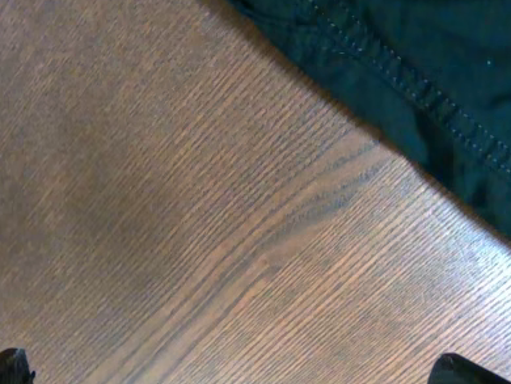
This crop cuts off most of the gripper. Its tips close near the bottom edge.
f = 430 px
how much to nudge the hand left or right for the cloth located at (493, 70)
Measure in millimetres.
right: 107 mm
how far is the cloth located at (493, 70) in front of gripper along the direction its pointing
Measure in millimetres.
approximately 110 mm
